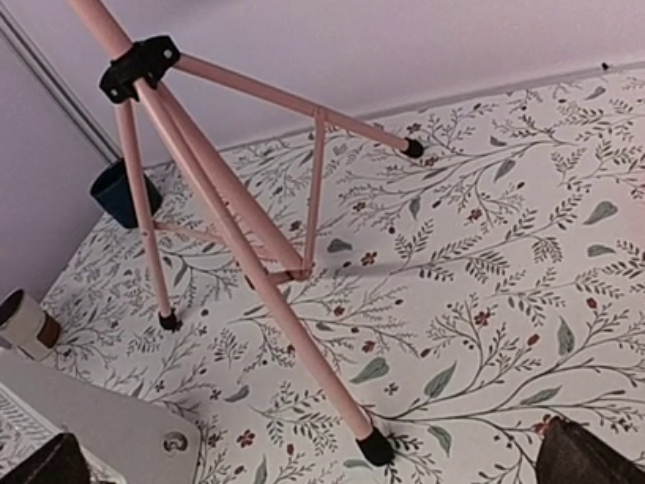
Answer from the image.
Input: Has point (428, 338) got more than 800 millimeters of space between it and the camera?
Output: No.
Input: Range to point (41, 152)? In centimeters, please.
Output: 91 centimeters.
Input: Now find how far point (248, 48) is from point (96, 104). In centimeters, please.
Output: 39 centimeters.
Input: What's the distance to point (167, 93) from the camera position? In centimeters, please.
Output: 35 centimeters.
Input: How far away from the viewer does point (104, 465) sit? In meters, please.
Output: 0.36 meters.
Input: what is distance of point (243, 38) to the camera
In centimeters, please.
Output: 69 centimeters.
